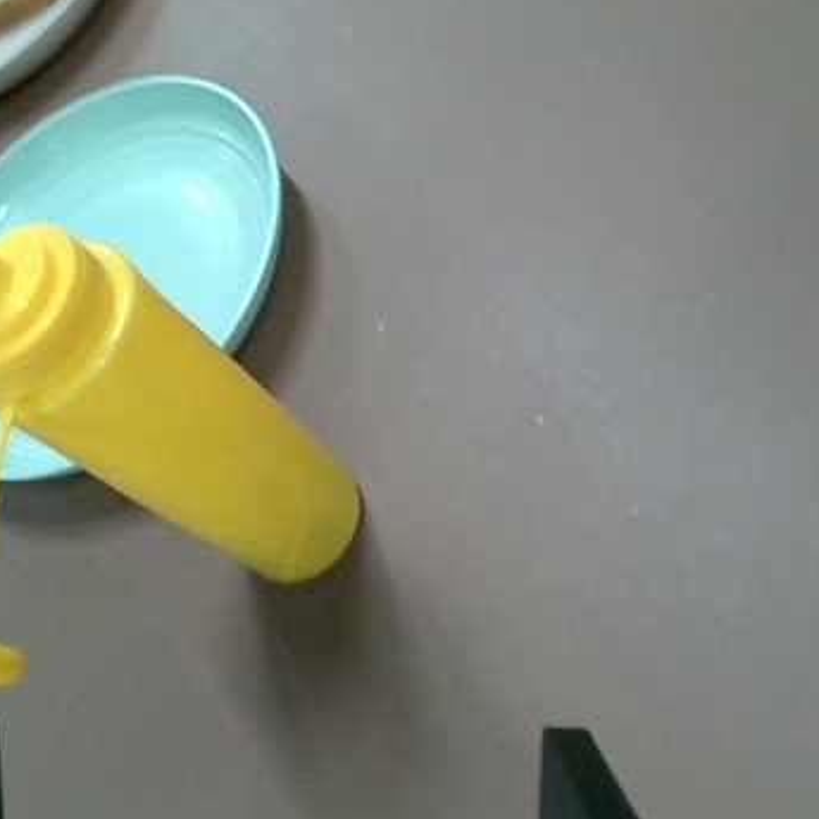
The hand-frame displacement from the fingertips to the yellow squeeze bottle is five centimetres to the left, seven centimetres up and four centimetres forward.
The left/right displacement of the mint-green plate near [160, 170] relative to the tool tip is seven centimetres to the left.
Moving straight along its axis, the tool tip reaches the level of the mint-green plate after twenty-eight centimetres.
